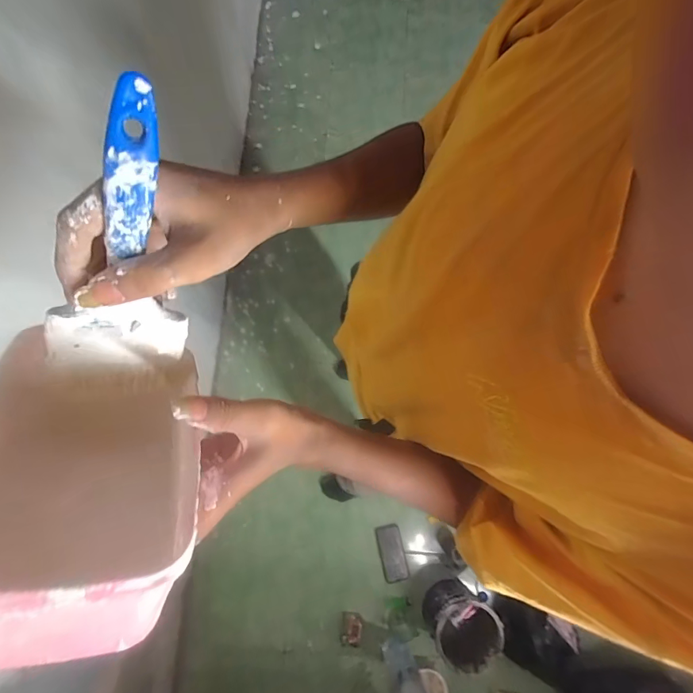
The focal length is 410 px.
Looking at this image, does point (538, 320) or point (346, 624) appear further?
point (346, 624)

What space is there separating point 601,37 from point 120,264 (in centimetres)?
26.1

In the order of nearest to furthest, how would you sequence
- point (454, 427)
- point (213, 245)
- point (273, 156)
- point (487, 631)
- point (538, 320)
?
point (538, 320)
point (213, 245)
point (454, 427)
point (487, 631)
point (273, 156)

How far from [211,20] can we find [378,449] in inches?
78.52

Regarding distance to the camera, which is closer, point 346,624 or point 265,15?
point 346,624

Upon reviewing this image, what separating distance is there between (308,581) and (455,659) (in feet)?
1.539

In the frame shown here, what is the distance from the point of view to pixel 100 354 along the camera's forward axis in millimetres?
256

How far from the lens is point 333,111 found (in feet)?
5.520

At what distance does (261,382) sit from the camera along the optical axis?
4.698 ft

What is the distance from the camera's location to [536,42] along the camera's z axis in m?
0.216

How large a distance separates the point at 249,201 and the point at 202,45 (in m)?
1.906

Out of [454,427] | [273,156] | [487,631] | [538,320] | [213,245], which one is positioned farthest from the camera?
[273,156]

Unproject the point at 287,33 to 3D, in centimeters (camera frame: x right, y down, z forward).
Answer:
(-25.3, -133.3, 176.2)

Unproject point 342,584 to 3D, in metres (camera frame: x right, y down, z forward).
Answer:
(-0.014, 0.758, 1.319)

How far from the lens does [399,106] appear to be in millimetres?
1683

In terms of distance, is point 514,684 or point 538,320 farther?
point 514,684

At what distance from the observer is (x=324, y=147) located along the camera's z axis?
165.8 centimetres

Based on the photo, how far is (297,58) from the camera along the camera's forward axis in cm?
172.6

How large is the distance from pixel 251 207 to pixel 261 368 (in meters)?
1.221

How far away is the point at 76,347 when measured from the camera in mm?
247

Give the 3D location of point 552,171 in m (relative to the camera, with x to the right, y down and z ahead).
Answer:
(0.095, -0.081, 0.190)

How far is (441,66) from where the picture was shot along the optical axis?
5.778 ft

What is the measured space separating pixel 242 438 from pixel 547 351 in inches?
7.79
